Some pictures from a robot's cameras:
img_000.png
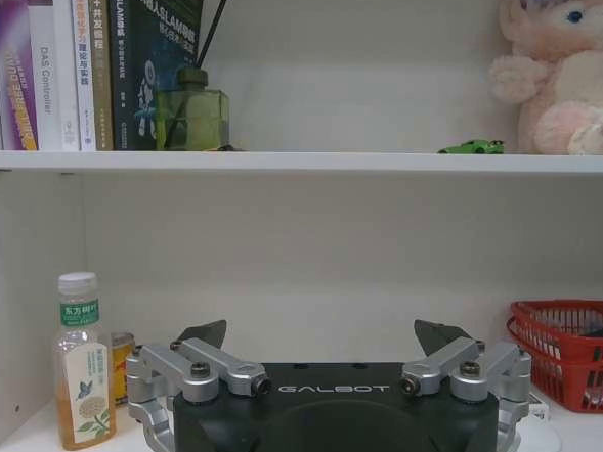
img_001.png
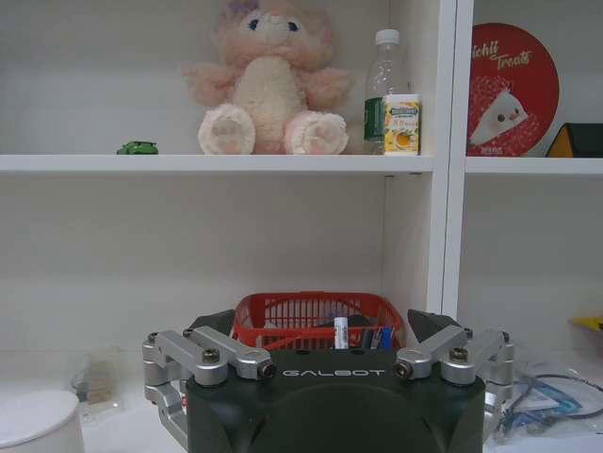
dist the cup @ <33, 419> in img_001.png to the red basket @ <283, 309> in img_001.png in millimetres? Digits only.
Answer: 406
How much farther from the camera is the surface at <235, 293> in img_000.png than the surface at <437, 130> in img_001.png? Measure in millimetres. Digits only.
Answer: 261
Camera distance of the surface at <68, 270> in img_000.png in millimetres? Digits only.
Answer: 628
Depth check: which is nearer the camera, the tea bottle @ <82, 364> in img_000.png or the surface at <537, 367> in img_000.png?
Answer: tea bottle @ <82, 364> in img_000.png
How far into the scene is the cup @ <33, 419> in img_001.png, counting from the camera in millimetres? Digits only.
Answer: 345
